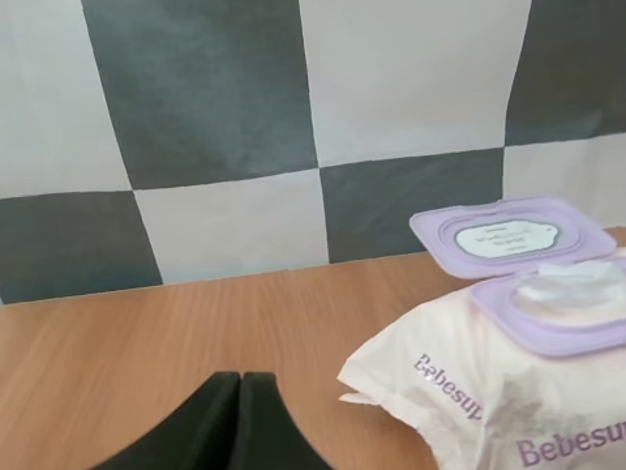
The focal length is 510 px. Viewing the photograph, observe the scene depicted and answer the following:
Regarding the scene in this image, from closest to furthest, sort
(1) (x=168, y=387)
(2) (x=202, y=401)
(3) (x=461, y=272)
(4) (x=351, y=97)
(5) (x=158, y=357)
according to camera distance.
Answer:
(2) (x=202, y=401), (3) (x=461, y=272), (1) (x=168, y=387), (5) (x=158, y=357), (4) (x=351, y=97)

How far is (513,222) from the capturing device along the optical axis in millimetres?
324

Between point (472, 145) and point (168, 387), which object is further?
point (472, 145)

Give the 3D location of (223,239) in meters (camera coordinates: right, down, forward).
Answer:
(-0.079, 0.004, 0.447)

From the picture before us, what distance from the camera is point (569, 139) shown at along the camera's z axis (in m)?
0.426

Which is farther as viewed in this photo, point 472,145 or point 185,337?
point 472,145

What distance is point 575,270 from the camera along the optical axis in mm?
263

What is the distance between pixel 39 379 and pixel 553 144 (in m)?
0.444

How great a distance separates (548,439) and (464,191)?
0.901 ft

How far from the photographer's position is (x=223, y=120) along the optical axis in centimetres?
40.5

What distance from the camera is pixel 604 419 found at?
20.2 cm

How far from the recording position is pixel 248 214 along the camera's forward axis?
0.438 meters

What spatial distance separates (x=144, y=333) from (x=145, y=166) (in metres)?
0.136

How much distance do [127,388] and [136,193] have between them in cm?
16.5

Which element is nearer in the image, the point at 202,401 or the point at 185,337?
the point at 202,401

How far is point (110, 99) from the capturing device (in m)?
0.390

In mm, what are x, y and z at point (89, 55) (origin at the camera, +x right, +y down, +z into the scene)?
(-166, -133, 375)

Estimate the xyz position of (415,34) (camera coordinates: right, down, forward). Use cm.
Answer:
(7.3, -14.3, 37.2)

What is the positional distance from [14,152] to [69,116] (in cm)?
5.9

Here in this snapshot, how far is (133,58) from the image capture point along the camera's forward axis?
37.9 centimetres

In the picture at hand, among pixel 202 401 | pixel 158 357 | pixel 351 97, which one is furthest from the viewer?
pixel 351 97

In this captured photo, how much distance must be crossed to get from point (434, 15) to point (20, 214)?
0.372 meters

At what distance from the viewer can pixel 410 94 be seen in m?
0.403
